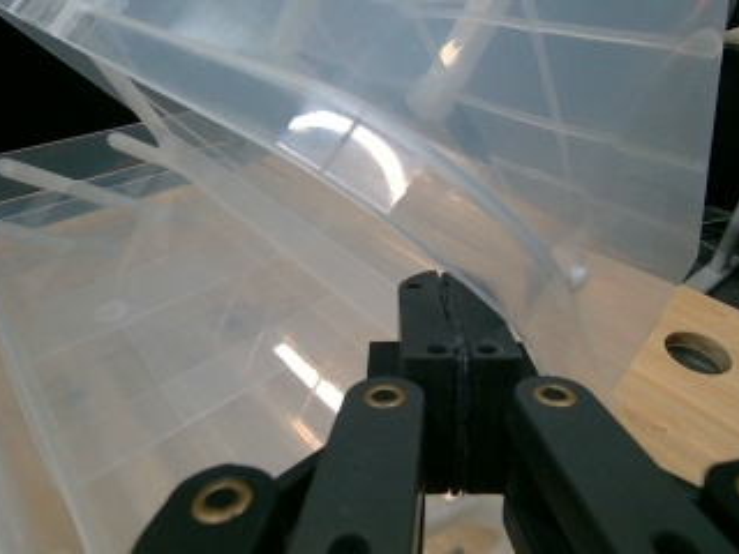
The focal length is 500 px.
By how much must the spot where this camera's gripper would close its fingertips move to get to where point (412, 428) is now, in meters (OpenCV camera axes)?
(-0.010, 0.012, -0.049)

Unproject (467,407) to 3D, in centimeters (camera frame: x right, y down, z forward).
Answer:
(1.6, 2.1, 7.9)

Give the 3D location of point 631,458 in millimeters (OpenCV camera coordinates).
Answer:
(30, 21, 55)

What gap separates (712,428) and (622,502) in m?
0.36

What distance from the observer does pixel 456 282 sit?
109 millimetres

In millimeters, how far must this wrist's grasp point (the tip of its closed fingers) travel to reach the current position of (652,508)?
67

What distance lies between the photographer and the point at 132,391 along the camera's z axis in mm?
290

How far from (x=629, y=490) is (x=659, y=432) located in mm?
335

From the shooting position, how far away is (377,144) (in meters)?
0.09

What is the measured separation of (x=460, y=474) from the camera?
0.258ft

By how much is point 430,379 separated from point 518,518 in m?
0.02

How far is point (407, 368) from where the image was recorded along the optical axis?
0.08 m

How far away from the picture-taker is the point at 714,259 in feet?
5.01

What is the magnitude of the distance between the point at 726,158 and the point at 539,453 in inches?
84.28

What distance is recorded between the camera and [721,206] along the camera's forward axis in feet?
6.00

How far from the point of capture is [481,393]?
77 millimetres

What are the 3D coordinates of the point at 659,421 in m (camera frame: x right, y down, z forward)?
(0.201, 0.100, 0.335)

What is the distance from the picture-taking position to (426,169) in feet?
0.30

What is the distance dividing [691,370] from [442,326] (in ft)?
1.24

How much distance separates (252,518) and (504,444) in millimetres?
40
